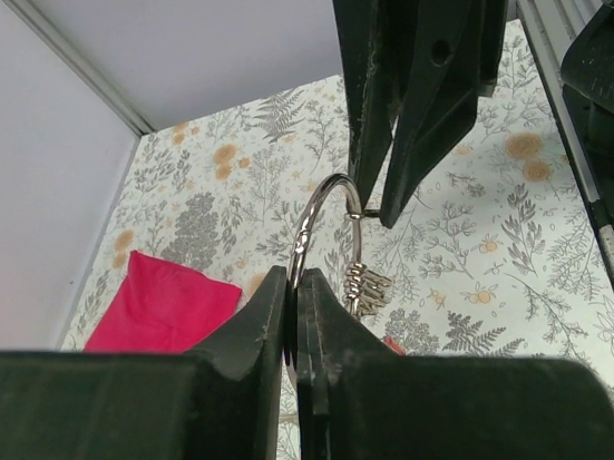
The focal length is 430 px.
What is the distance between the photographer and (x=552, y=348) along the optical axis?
38.3 cm

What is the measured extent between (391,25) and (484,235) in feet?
1.087

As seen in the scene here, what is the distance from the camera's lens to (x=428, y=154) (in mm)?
215

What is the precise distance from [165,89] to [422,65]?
2.493 feet

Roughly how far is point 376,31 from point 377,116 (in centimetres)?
3.6

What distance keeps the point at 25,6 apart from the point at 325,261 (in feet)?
2.129

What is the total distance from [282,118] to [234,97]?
17.5 cm

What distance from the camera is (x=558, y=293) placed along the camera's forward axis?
40.4cm

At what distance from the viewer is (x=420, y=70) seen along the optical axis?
17.6 centimetres

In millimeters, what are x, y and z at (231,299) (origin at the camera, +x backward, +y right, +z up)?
(-544, -95, -86)

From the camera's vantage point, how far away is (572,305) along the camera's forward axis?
0.395 m

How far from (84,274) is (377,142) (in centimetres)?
66.8

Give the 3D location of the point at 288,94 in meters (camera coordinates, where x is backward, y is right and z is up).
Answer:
(-0.747, -0.033, 0.236)

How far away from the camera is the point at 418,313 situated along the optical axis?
44.9 centimetres

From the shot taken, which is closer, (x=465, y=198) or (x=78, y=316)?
(x=465, y=198)

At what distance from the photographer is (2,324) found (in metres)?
0.602

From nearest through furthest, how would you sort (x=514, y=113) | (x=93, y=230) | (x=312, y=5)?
(x=514, y=113) → (x=312, y=5) → (x=93, y=230)

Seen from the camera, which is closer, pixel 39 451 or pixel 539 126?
pixel 39 451

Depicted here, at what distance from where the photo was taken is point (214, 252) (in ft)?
2.016

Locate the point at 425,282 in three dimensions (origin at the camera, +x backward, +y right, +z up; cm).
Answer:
(-46.4, 12.6, -5.6)

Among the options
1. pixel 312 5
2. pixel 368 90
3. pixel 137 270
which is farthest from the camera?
pixel 312 5

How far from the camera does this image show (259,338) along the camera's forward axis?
8.5cm

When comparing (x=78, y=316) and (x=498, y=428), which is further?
(x=78, y=316)
